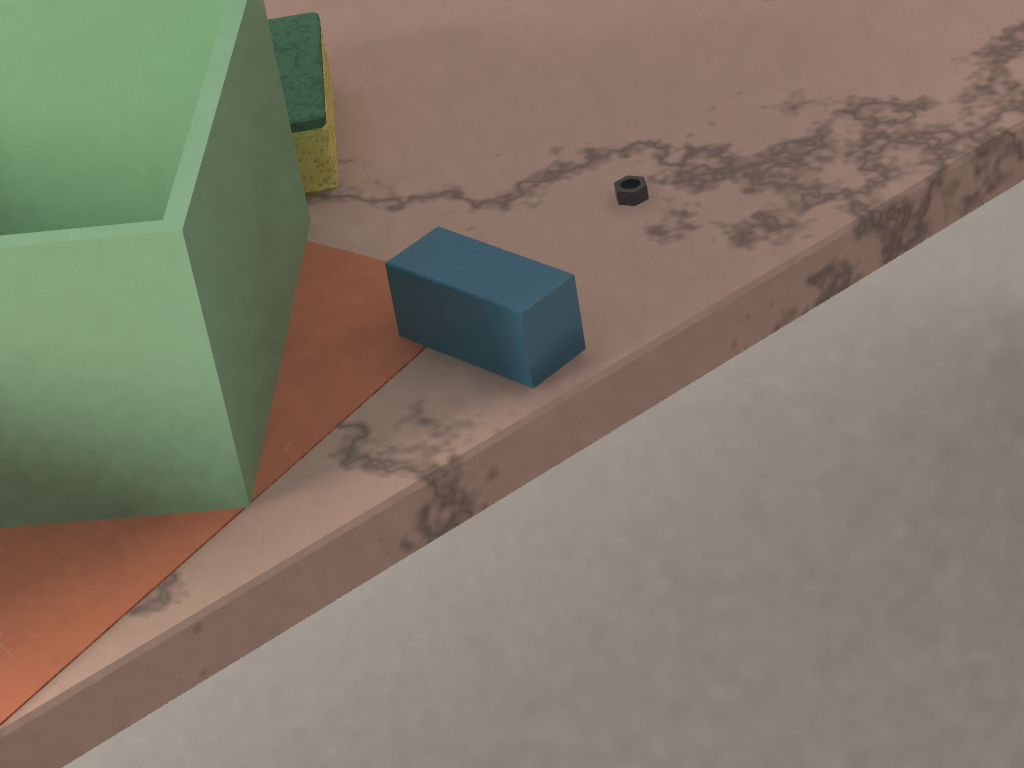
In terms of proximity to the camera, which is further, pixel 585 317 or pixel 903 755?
pixel 903 755

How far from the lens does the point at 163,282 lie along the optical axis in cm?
98.4

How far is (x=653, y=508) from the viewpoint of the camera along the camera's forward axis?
2.139 meters

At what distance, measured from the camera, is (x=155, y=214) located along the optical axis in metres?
1.195

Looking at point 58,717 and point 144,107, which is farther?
point 144,107

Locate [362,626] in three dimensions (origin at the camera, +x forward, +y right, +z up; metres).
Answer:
(2.072, -0.109, -0.177)

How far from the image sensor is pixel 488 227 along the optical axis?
117.9 centimetres

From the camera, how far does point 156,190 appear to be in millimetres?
1188

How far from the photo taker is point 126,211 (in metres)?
1.195

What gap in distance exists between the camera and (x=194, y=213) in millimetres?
991

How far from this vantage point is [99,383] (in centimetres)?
101.0

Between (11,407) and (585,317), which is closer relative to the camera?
(11,407)

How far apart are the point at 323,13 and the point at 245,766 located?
2.465 feet

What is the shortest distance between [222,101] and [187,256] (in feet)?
0.316

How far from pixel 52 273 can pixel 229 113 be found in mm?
114

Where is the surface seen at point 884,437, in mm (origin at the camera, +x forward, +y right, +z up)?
(2171, 285, -41)

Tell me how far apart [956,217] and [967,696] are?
31.37 inches
